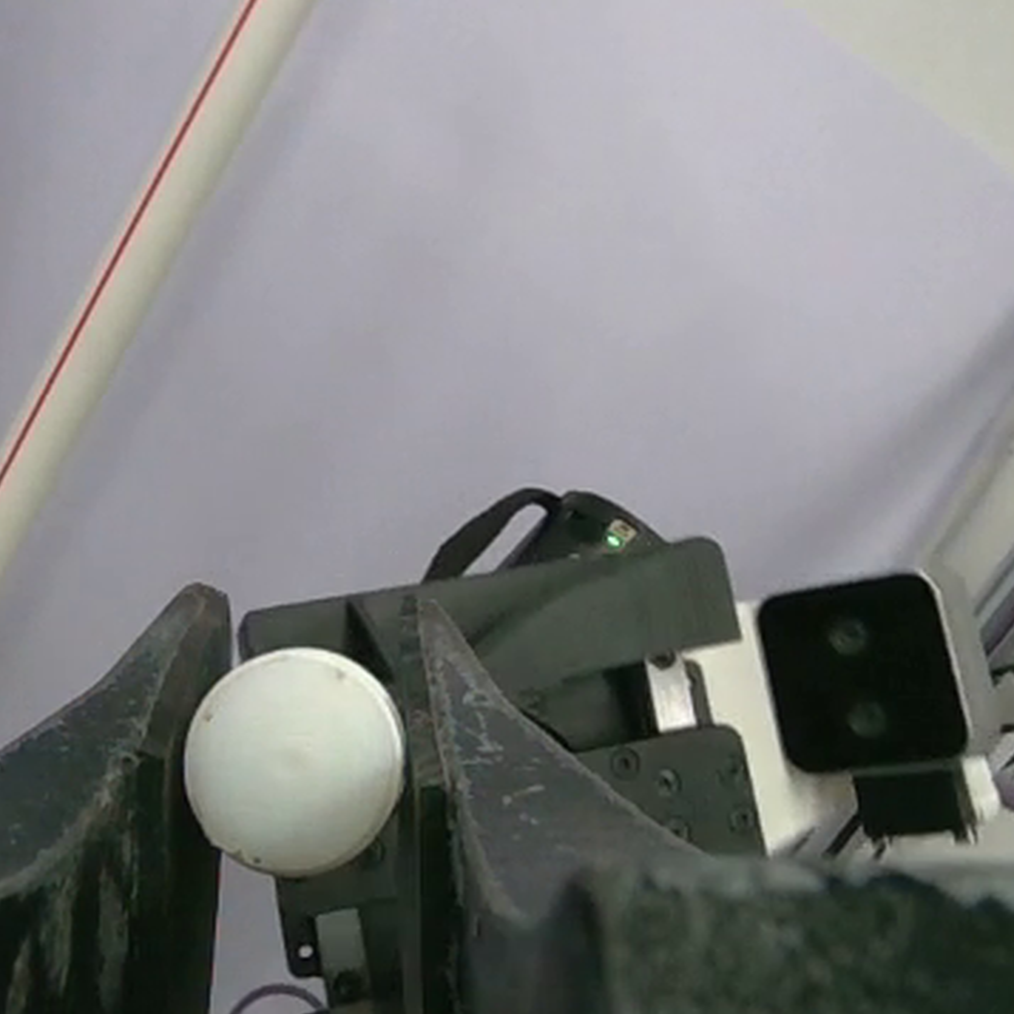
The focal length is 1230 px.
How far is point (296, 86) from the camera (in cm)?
81.8
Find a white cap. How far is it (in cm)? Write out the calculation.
Position in the image: (296, 754)
Edge pixels: (295, 649), (295, 876)
Apparent size = 876 - 649 = 227 px
True size ≈ 1.9 cm
Distance = focal length × true size / apparent size = 1230 × 1.9 / 227 = 10.3 cm
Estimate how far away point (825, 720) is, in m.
0.273
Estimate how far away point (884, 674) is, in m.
0.266
